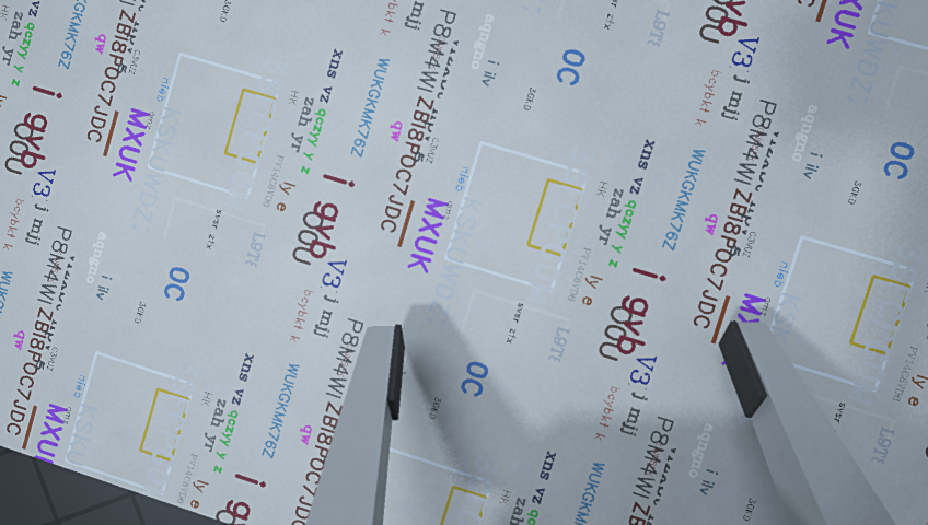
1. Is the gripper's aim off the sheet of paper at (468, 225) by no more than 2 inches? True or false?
true
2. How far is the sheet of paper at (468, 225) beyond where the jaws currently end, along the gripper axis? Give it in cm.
about 2.7 centimetres
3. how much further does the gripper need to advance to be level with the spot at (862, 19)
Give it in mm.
about 59 millimetres
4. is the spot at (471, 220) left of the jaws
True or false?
true
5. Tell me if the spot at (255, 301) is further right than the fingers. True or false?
false
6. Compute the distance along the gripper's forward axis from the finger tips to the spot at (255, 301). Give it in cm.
about 1.5 centimetres
